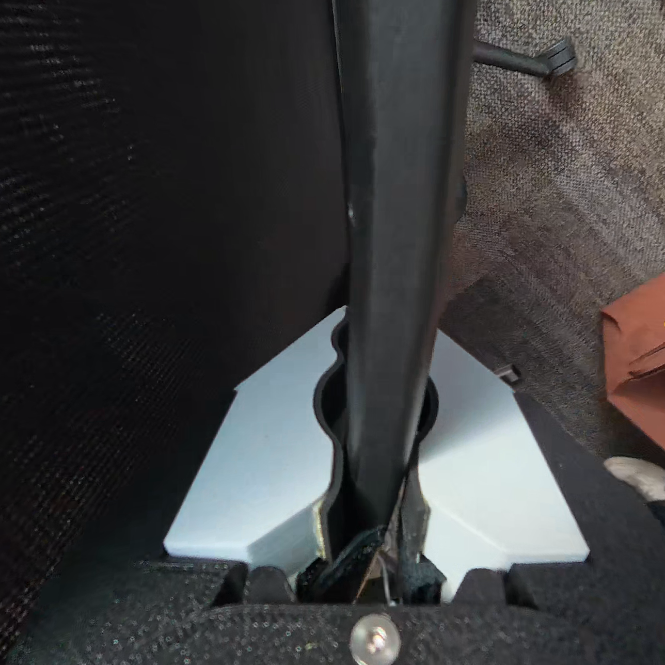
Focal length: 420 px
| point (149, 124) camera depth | 0.136 m. |
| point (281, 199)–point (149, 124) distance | 0.076 m. |
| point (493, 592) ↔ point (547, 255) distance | 1.031 m. |
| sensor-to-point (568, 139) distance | 0.796 m. |
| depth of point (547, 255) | 0.937 m. |
